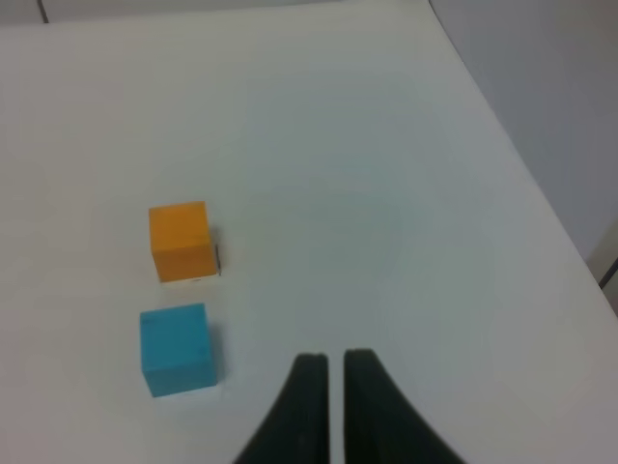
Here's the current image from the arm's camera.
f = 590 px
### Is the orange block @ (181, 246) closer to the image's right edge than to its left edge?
No.

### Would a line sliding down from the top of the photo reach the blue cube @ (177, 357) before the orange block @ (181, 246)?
No.

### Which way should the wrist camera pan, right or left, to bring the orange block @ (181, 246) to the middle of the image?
Left.

